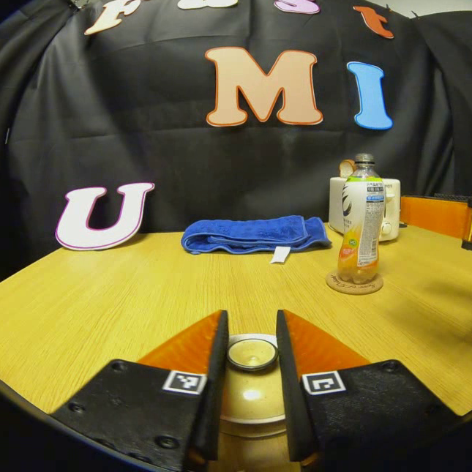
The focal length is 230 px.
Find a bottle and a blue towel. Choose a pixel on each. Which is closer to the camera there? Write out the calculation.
Bottle: at (363, 189), depth ≈ 25.8 cm
Blue towel: at (259, 235), depth ≈ 50.8 cm
Depths: 25.8 < 50.8
Answer: bottle
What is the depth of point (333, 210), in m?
0.599
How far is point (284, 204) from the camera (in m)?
0.691
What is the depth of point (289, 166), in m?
0.660
